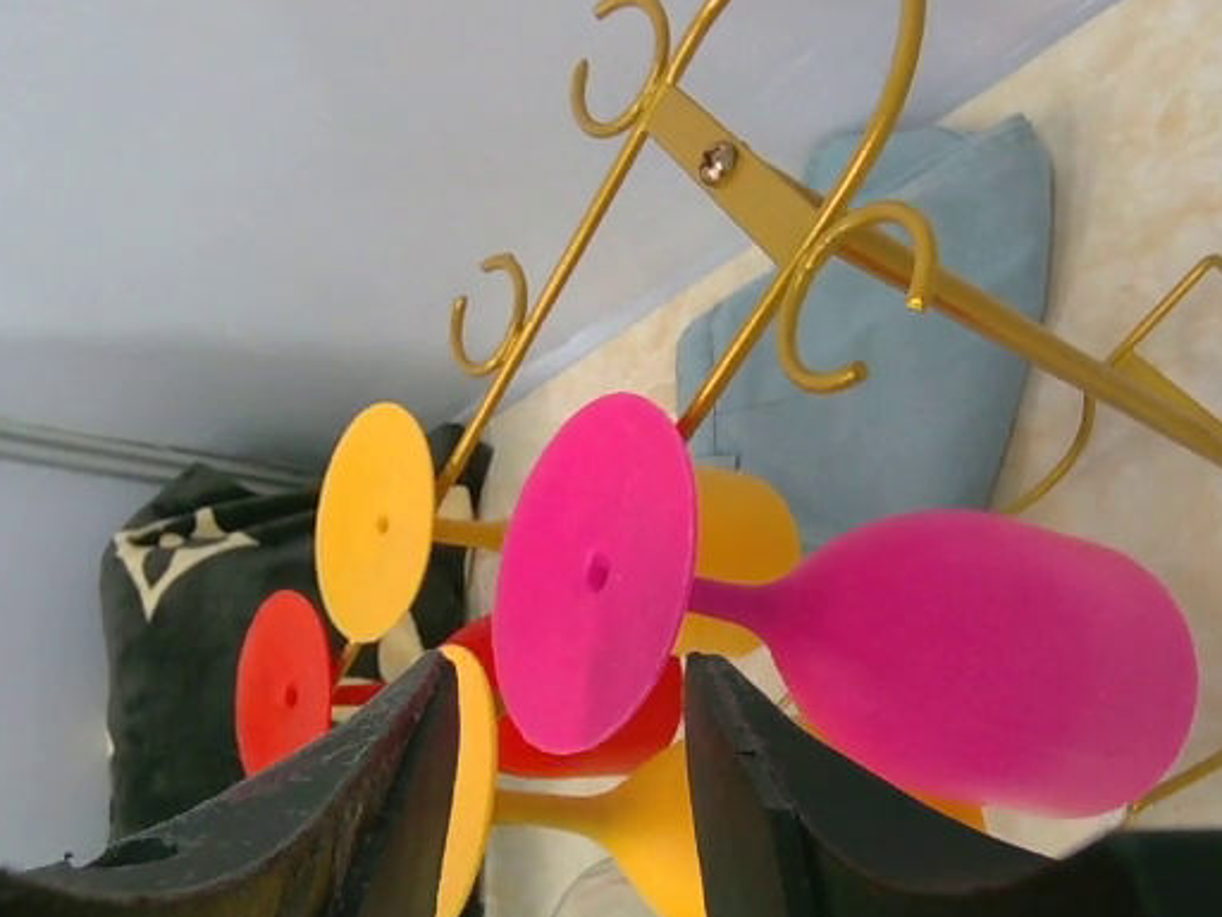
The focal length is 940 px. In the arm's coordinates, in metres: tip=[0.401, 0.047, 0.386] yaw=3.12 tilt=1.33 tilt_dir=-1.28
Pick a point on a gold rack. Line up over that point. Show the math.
Gold rack: pixel (803, 228)
Going straight down, the gripper lands at: (951, 720)
Offset right in the picture ~ 0.025 m (as if seen from straight overhead; perspective puts the point's pixel left of the landing spot)
Offset up in the picture ~ 0.083 m
Picture right, in the arm's axes = (cos(yaw), sin(yaw)) = (cos(3.12), sin(3.12)) = (-1.000, 0.022)
Picture up, in the arm's axes = (-sin(yaw), cos(yaw)) = (-0.022, -1.000)
Move = offset right * picture right + offset up * picture up = 0.025 * (-1.000, 0.022) + 0.083 * (-0.022, -1.000) = (-0.027, -0.082) m
New position = tip + move = (0.401, 0.047) + (-0.027, -0.082) = (0.374, -0.035) m
Length of the move = sqrt((-0.027)**2 + (-0.082)**2) = 0.086 m
Lined up before the move (within 0.02 m)? 0.086 >= 0.02, so no
